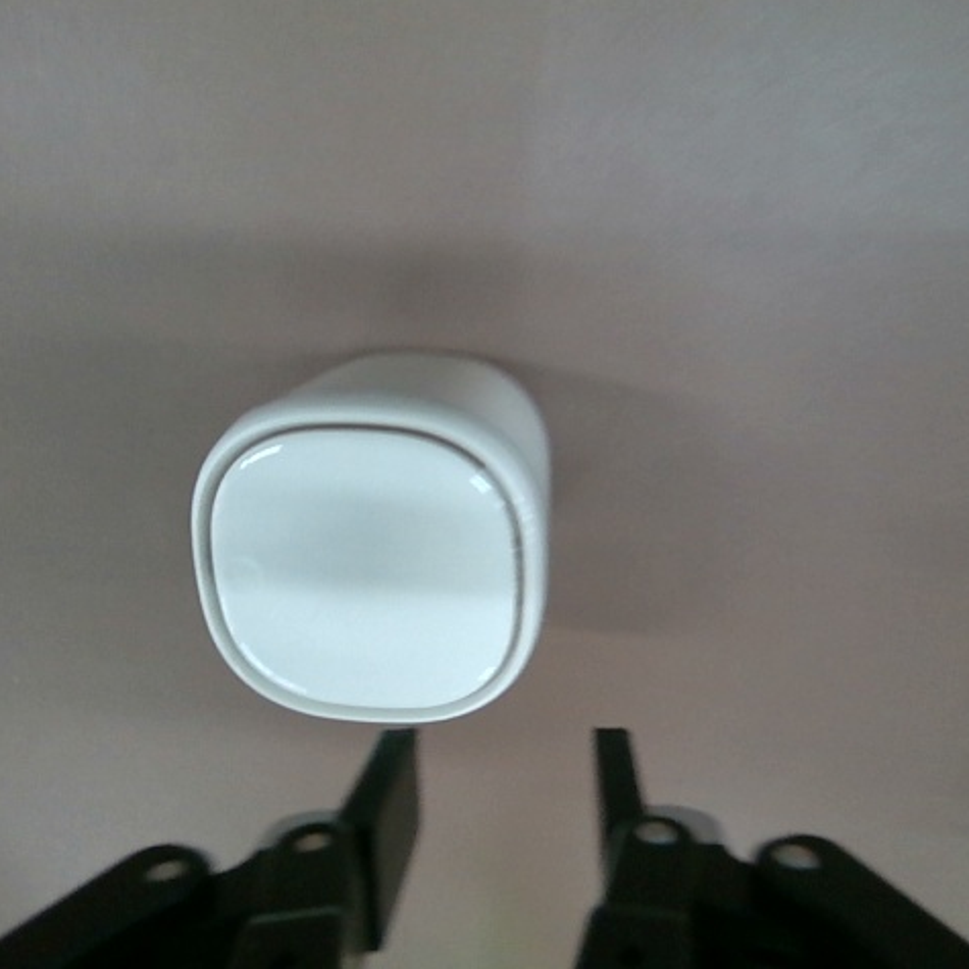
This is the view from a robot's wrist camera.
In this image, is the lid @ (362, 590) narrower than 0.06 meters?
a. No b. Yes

a.

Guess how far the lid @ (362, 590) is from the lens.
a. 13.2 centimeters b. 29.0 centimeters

b.

